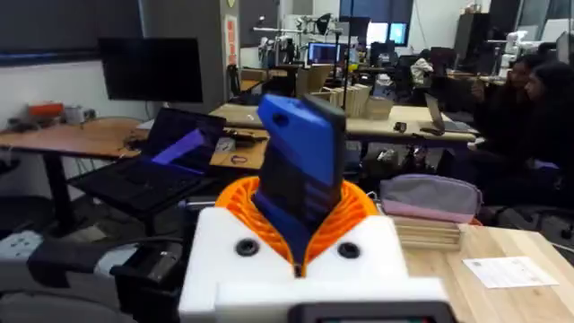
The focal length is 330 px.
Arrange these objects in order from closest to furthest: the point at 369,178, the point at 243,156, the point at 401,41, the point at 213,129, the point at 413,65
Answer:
the point at 213,129, the point at 243,156, the point at 369,178, the point at 413,65, the point at 401,41

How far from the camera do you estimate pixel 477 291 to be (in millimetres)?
672

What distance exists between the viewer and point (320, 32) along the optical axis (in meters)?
5.58

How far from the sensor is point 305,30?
5546mm

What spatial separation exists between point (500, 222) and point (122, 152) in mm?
2356

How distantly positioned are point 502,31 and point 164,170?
20.113 feet

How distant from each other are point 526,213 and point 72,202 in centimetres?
300.6

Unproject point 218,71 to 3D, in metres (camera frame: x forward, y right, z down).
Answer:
(2.631, -0.583, -0.686)

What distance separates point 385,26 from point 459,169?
14.664 feet

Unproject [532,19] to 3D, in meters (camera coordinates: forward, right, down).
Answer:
(4.911, 3.618, -2.065)

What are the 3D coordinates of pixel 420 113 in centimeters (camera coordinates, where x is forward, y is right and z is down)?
(258.5, 101.7, -34.1)

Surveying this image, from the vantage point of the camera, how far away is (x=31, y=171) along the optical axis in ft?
6.46

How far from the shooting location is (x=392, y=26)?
5897 millimetres

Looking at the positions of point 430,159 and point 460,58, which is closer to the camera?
point 430,159

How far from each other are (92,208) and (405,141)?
2.30 metres

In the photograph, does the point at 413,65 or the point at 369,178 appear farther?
the point at 413,65

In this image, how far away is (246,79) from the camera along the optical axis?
12.835 feet

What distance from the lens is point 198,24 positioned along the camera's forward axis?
2534 millimetres

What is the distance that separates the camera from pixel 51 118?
5.965ft

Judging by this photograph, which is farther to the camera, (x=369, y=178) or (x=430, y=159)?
(x=430, y=159)

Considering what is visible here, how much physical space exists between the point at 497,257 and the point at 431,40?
6.07 metres

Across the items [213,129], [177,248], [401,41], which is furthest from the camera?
[401,41]

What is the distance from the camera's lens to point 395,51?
593.3 centimetres
